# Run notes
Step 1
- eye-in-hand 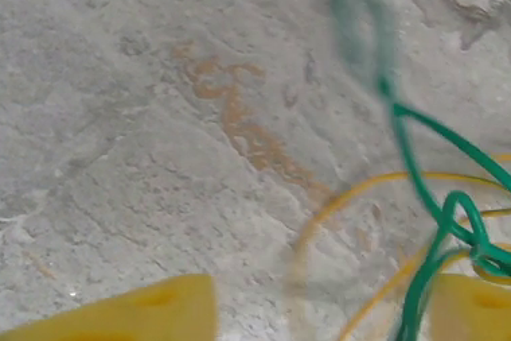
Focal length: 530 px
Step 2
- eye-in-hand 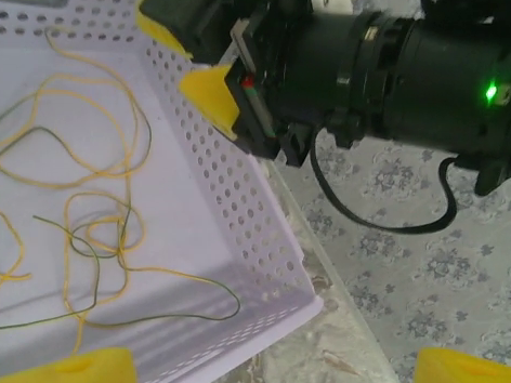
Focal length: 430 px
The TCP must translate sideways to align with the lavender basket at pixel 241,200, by 3 centimeters left.
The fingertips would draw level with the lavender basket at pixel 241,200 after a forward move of 29 centimeters.
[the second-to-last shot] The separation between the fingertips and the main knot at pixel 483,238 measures 11 centimeters.
